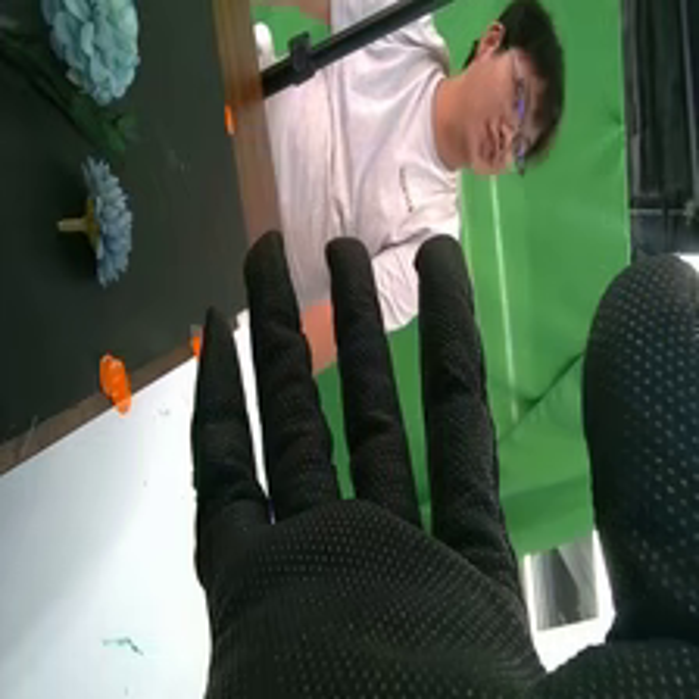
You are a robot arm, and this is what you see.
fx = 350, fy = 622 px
If you measured from the camera, would the light blue bloom at pixel (98, 45) or the surface at (226, 285) be closer?
Answer: It's the light blue bloom at pixel (98, 45).
Report the depth value at the surface at (544, 532).
Answer: 1.431 m or so.
Checking: how far is the surface at (298, 51) from my camera right now?
Answer: That's 0.501 m.
ok so the surface at (32, 438) and the surface at (575, 519), which one is further away from the camera in this shot
Answer: The surface at (575, 519) is the farther one.
how much behind the surface at (17, 313) is the surface at (575, 126)
Answer: The surface at (575, 126) is 1.198 m farther back.
Any idea how far the surface at (32, 438) is from the light blue bloom at pixel (98, 45)?
Answer: It comes to 0.112 m.
